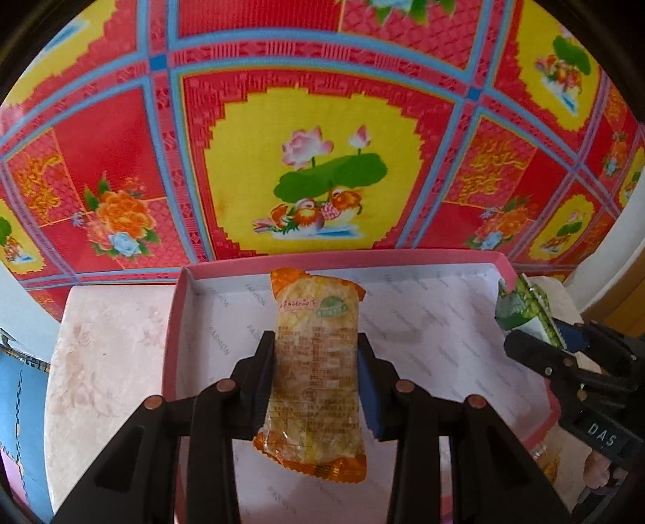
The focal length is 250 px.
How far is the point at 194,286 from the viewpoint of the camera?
156 millimetres

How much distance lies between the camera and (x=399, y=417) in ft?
0.213

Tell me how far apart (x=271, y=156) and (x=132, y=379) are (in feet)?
0.546

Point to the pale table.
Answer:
(105, 363)

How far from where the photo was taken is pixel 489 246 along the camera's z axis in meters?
0.188

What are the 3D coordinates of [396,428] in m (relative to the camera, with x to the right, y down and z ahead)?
(0.026, 0.048, 0.063)

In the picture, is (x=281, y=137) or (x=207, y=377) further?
(x=207, y=377)

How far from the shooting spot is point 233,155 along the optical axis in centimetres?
10.6

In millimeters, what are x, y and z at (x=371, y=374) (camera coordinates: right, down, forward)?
(22, 37, 85)

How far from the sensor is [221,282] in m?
0.163

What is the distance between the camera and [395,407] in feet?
0.227

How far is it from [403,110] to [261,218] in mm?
99

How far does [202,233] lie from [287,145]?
0.252ft

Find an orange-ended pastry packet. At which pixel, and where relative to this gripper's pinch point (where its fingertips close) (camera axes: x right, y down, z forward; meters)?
(317, 375), offset (0.002, 0.008, -0.031)

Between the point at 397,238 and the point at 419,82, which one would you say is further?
the point at 397,238

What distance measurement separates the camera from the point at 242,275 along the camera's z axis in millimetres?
162

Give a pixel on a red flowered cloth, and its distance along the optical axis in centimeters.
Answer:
[315,121], 9.7 centimeters

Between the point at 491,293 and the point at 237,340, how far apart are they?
0.779ft

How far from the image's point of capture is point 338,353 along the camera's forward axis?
0.340 ft

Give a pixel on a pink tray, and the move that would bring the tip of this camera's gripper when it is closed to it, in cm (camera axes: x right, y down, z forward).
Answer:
[173,343], offset (-8.0, 0.5, -0.9)

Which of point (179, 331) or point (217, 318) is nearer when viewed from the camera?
point (179, 331)
